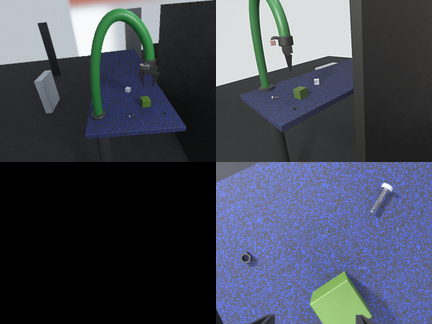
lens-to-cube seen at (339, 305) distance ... 23 centimetres.
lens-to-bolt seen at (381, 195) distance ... 26 centimetres.
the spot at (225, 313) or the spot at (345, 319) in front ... The spot at (345, 319).
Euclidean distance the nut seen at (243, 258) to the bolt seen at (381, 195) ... 19 centimetres.
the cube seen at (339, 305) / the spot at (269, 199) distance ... 16 centimetres.
